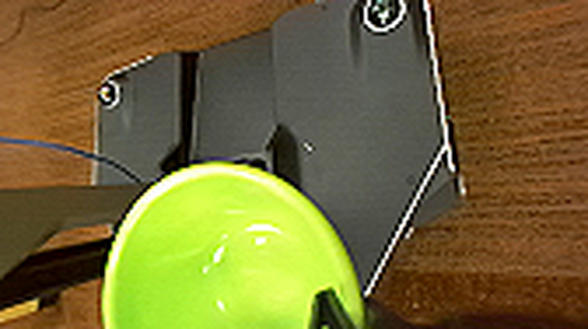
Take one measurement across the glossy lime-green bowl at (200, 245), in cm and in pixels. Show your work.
True size ≈ 10.0 cm
Edges: (113, 245), (341, 245)
Size in pixels = 341 - 113 = 228 px
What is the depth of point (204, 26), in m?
0.846
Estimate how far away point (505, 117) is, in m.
0.543
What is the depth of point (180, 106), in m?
0.571
